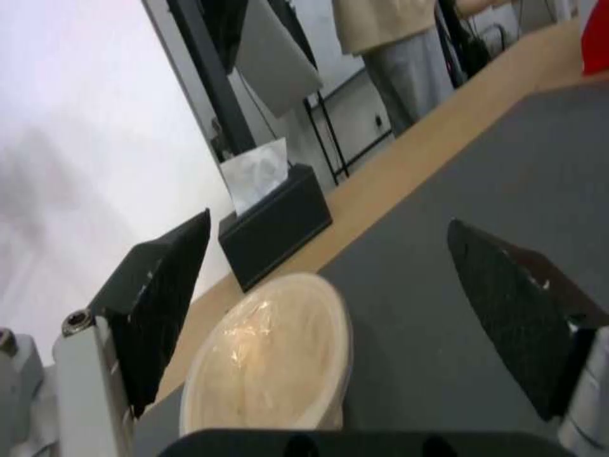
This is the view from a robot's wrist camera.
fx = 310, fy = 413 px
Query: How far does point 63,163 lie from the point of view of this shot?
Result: 61.2 cm.
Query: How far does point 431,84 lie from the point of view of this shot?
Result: 113.3 cm.
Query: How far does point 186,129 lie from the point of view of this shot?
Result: 65.8 cm.
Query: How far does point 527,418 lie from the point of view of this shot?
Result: 18.9 cm.
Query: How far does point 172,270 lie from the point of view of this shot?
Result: 9.4 cm.
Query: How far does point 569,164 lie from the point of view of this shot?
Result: 34.0 cm.
